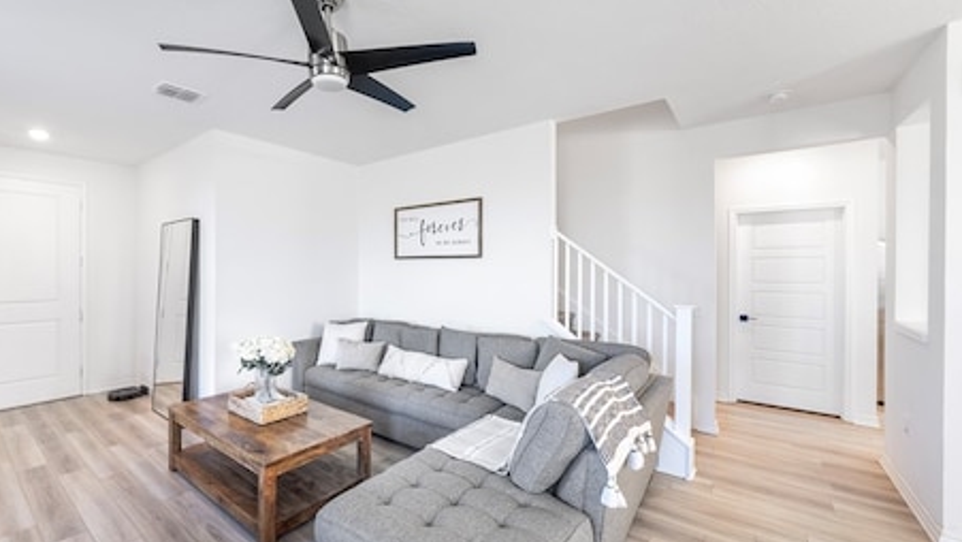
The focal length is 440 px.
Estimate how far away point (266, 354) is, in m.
2.680
